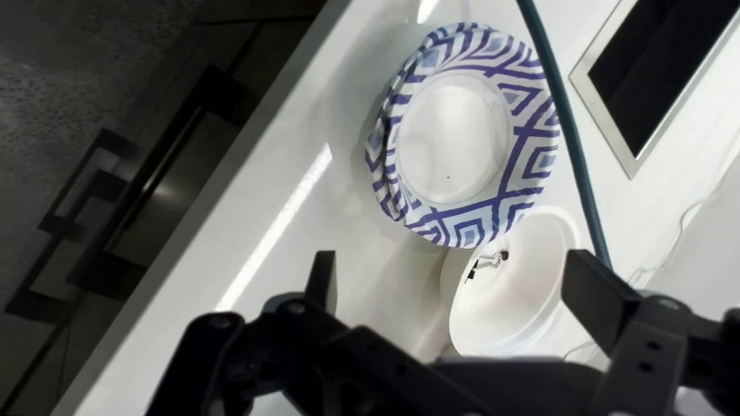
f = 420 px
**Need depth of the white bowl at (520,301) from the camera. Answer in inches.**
17.0 in

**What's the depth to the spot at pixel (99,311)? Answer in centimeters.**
37.7 cm

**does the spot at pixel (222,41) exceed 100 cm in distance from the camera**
Nope

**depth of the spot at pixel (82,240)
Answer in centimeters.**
50.8 cm

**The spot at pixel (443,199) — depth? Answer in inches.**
13.5 in

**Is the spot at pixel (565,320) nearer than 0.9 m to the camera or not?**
Yep

